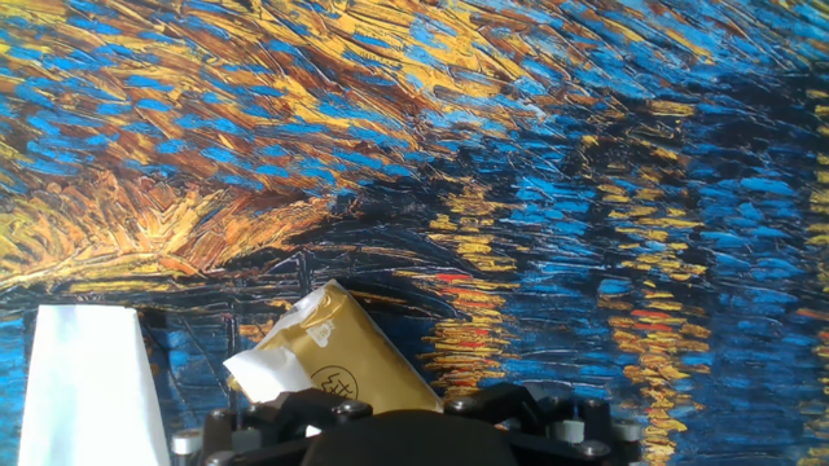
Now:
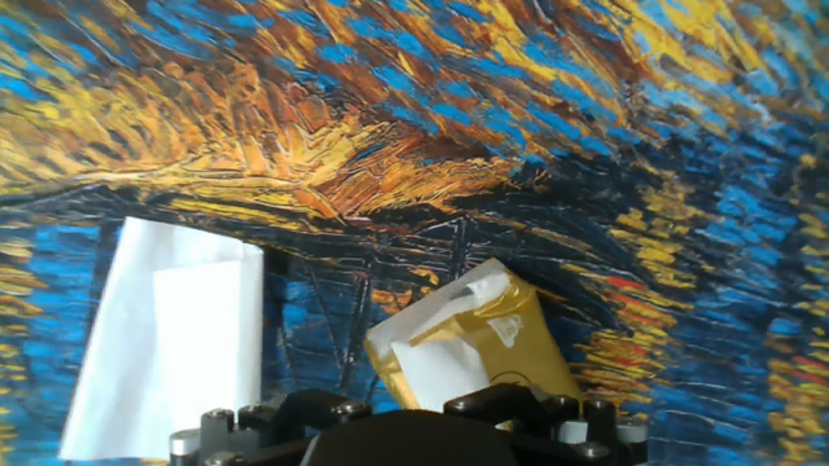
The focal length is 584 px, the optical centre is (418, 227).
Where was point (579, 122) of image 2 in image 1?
[379, 154]
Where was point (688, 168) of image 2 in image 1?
[482, 171]
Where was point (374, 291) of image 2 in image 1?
[241, 327]
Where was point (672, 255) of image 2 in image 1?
[488, 245]
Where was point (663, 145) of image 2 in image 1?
[455, 157]
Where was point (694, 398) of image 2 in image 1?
[545, 365]
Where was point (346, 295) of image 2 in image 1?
[218, 335]
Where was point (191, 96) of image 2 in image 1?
[69, 204]
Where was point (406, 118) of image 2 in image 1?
[235, 183]
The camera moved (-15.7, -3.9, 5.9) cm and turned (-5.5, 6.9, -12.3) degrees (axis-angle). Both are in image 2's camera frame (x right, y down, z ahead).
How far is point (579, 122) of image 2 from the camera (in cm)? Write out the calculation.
Match in image 1: (379, 154)
Lens distortion: small
With the camera's turn undone = (379, 154) rotated by (5.5, -6.9, 12.3) degrees = (330, 81)
Parallax in x = 330 - 579 = -249 px
Pixels from centre = 330 - 418 = -88 px
Depth = (focal length * move right - pixels from centre * move ahead) / parallax = (584 * (-15.7) - (-88) * 5.9) / (-249) = (-9168.8 - (-519.2)) / (-249) = -8649.6 / (-249) = 34.7 cm
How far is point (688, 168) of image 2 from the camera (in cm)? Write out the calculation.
Match in image 1: (482, 171)
Lens distortion: small
With the camera's turn undone = (482, 171) rotated by (5.5, -6.9, 12.3) degrees = (429, 122)
Parallax in x = 429 - 688 = -259 px
Pixels from centre = 429 - 418 = 11 px
Depth = (focal length * move right - pixels from centre * move ahead) / parallax = (584 * (-15.7) - 11 * 5.9) / (-259) = (-9168.8 - 64.9) / (-259) = -9233.7 / (-259) = 35.7 cm
